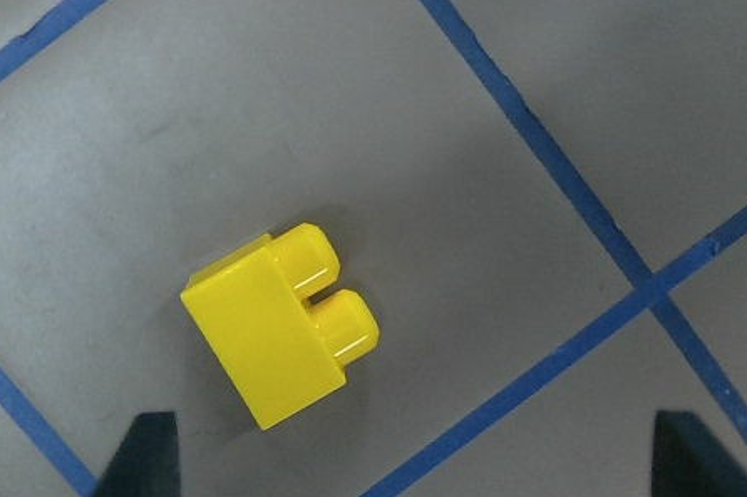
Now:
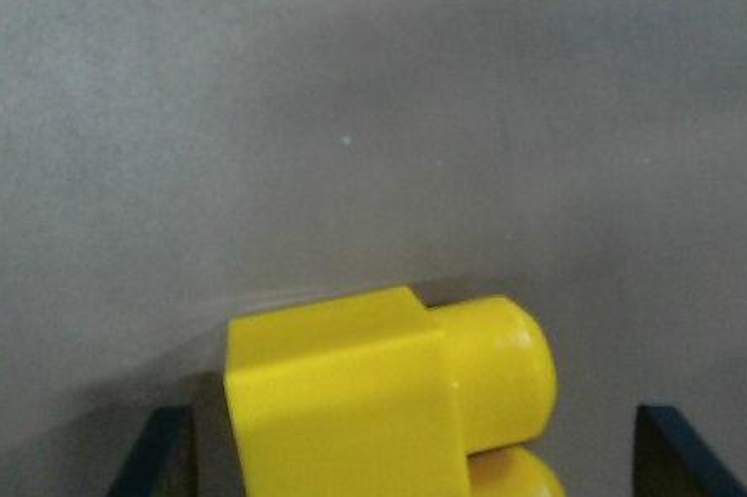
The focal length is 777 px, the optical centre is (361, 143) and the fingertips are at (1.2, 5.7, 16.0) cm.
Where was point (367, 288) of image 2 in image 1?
[249, 240]
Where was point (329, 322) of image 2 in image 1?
[228, 260]
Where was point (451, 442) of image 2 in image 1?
[287, 293]
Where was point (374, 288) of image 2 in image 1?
[252, 239]
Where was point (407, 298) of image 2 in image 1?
[266, 237]
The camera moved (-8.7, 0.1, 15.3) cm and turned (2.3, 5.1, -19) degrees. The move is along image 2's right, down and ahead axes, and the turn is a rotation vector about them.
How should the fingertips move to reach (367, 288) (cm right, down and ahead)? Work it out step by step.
In image 1: (249, 240)
Lens distortion: small
Corrected for the turn = (249, 240) rotated by (-2.3, -5.1, 19) degrees = (146, 219)
Shift in x = 146 − 367 = -221 px
Pixels from centre = 146 − 361 = -215 px
Depth = (focal length × move right − pixels from centre × move ahead) / shift = (777 × (-8.7) − (-215) × 15.3) / (-221) = (-6759.9 − (-3289.5)) / (-221) = -3470.4 / (-221) = 15.7 cm
Right of the camera = (x − centre x) × depth / focal length = (367 − 361) × 15.7 / 777 = 0.1 cm
Down from the camera = (y − centre y) × depth / focal length = (288 − 143) × 15.7 / 777 = 2.9 cm
From the fingertips = (right, down, depth) − fingertips = (0.1, 2.9, 15.7) − (1.2, 5.7, 16.0) = (-1.1, -2.8, -0.3) cm
If I closed now, would that point be between the fingertips? no
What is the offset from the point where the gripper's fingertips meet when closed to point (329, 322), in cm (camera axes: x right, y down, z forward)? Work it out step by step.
In image 1: (228, 260)
Lens distortion: small
Corrected for the turn = (228, 260) rotated by (-2.3, -5.1, 19) degrees = (119, 232)
Shift in x = 119 − 329 = -210 px
Pixels from centre = 119 − 361 = -242 px
Depth = (focal length × move right − pixels from centre × move ahead) / shift = (777 × (-8.7) − (-242) × 15.3) / (-210) = (-6759.9 − (-3702.6)) / (-210) = -3057.3 / (-210) = 14.6 cm
Right of the camera = (x − centre x) × depth / focal length = (329 − 361) × 14.6 / 777 = -0.6 cm
Down from the camera = (y − centre y) × depth / focal length = (322 − 143) × 14.6 / 777 = 3.4 cm
From the fingertips = (right, down, depth) − fingertips = (-0.6, 3.4, 14.6) − (1.2, 5.7, 16.0) = (-1.8, -2.3, -1.4) cm
If I closed now, would that point be between the fingertips? no
